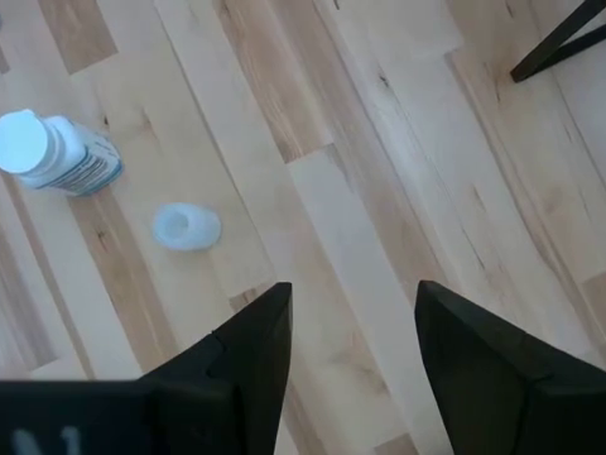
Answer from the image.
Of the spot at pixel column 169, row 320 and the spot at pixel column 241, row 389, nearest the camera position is the spot at pixel column 241, row 389.
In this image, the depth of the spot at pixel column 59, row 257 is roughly 13.7 in.
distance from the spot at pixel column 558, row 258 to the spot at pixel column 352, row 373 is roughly 7.5 in
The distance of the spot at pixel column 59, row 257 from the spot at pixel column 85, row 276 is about 1.1 in.
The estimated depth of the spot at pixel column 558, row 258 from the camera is 12.8 in.
